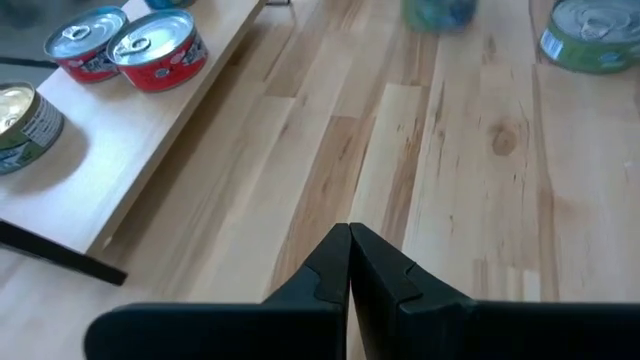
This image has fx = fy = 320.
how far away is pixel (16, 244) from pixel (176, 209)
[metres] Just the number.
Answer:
0.114
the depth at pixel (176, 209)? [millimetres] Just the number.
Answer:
285
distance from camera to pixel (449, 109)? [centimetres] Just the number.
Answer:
29.5
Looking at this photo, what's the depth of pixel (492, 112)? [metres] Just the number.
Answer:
0.285
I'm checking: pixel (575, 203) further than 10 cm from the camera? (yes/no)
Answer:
Yes
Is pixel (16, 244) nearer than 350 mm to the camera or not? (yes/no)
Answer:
Yes
